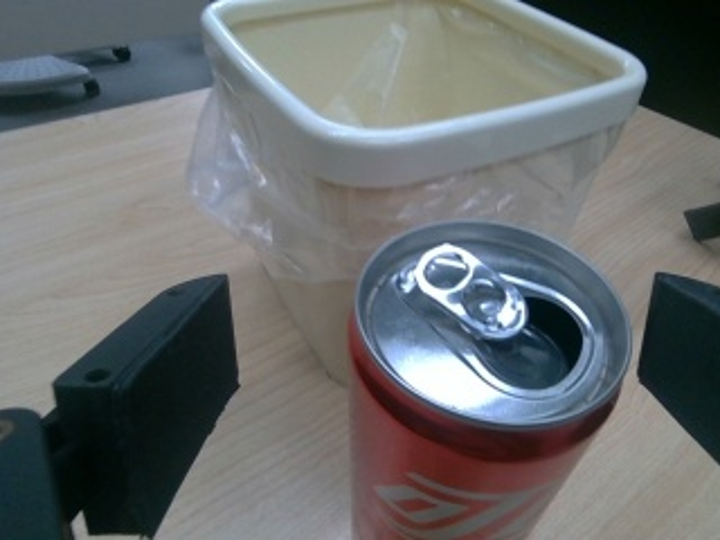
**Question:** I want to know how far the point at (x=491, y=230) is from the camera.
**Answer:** 116 mm

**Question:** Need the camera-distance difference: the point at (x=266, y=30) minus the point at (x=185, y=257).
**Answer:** -78 mm

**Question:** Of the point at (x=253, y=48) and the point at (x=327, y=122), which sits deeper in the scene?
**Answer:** The point at (x=253, y=48)

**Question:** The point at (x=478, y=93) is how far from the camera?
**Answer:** 295 mm

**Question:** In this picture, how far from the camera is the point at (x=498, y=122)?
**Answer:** 162 mm

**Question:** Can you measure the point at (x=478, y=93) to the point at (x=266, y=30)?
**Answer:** 128 mm

